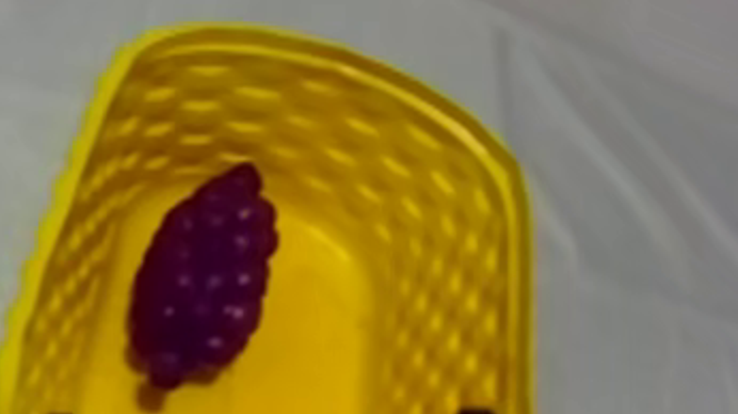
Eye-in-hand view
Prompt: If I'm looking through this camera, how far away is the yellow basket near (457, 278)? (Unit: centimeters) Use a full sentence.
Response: The camera is separated from the yellow basket near (457, 278) by 37.1 centimeters.

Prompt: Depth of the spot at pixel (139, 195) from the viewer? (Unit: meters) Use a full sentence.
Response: Seen from the camera, the spot at pixel (139, 195) lies at a depth of 0.383 meters.

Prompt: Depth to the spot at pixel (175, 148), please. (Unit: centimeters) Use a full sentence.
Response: From the lens, the spot at pixel (175, 148) is about 37.9 centimeters away.

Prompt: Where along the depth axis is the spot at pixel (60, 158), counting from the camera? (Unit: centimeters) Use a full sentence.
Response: From the viewpoint of this photo, the spot at pixel (60, 158) is 39.0 centimeters away.

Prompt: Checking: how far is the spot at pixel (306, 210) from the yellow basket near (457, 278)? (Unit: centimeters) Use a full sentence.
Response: The distance of the spot at pixel (306, 210) from the yellow basket near (457, 278) is about 9.3 centimeters.

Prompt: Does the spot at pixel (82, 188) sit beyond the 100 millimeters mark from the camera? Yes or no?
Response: yes

